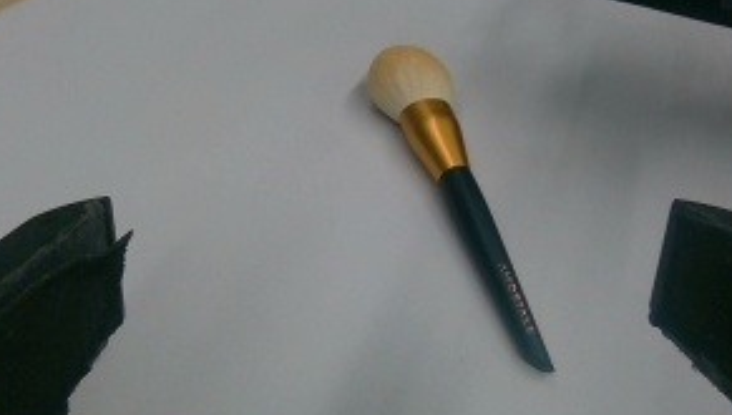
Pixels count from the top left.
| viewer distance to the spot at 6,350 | 5.8 centimeters. |
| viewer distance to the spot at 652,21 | 42.8 centimeters. |
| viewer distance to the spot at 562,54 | 37.8 centimeters. |
